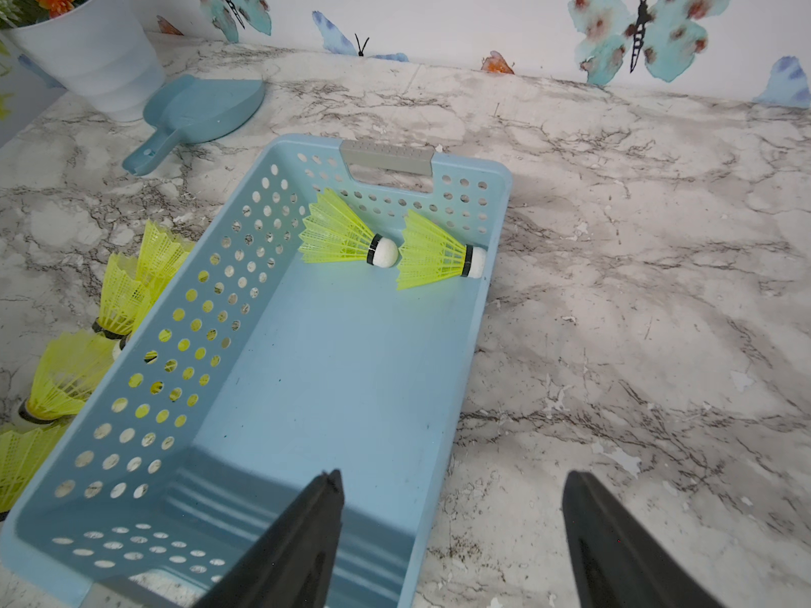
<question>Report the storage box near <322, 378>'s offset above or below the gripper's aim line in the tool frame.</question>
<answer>down 8.7 cm</answer>
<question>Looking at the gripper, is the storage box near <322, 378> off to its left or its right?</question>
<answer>left</answer>
